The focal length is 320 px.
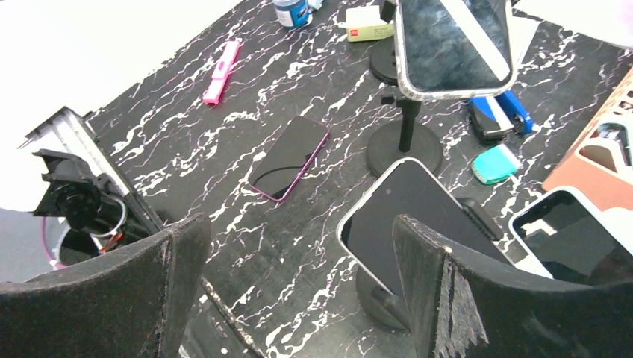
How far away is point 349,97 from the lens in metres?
0.557

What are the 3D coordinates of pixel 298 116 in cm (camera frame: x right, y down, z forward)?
(-3.2, -11.1, 55.0)

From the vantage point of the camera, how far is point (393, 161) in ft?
1.534

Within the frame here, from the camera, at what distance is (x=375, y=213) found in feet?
0.630

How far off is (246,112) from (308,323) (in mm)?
370

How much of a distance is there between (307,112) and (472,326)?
0.508 metres

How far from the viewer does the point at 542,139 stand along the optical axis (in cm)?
46.4

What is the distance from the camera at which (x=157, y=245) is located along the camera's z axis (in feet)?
0.330

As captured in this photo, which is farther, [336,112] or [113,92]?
[113,92]

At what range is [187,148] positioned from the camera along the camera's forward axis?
572 mm

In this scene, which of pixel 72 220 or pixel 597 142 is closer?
pixel 597 142

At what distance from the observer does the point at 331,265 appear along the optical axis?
1.437 feet

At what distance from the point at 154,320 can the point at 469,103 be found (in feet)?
1.706

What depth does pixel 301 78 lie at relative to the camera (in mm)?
595

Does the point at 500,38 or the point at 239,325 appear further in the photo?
the point at 239,325

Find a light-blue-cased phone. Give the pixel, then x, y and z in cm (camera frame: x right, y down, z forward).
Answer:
[567,239], at (24.6, 5.6, 31.4)

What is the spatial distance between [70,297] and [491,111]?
1.708 feet

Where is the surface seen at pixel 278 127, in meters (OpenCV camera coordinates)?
(-0.066, -0.095, 0.556)
